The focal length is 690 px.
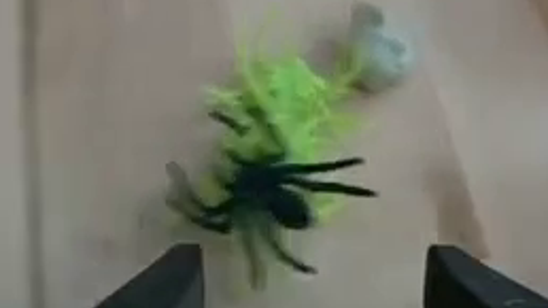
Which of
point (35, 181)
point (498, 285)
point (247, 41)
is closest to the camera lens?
point (498, 285)

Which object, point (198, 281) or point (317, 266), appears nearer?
point (198, 281)

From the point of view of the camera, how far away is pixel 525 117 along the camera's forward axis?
0.511ft

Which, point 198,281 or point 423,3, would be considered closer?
point 198,281

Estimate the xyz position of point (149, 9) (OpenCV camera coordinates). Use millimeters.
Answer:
(-27, -31, 148)

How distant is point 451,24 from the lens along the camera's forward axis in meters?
0.16

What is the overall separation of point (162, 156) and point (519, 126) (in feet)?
0.26

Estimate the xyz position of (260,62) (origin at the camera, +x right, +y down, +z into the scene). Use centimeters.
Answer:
(-0.3, -1.9, 14.7)

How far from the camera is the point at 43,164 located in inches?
5.03

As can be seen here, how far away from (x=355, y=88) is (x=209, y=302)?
0.185 feet

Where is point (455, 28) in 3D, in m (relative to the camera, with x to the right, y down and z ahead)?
(0.043, -0.029, 0.163)

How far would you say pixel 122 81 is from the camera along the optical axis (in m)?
0.14

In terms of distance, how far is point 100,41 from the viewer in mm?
142

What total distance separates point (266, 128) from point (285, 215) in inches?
0.71

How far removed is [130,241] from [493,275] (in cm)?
6.4

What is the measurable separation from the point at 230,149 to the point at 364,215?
29mm

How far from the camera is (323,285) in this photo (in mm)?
128

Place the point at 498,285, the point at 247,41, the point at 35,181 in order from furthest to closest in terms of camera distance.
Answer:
the point at 247,41 > the point at 35,181 > the point at 498,285

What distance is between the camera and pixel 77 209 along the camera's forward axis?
0.411 ft

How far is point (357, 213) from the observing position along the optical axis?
0.448 ft

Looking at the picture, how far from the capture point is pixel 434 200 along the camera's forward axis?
14.1cm

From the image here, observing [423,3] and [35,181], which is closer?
[35,181]

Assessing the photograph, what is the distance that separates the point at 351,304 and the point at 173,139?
0.05 m
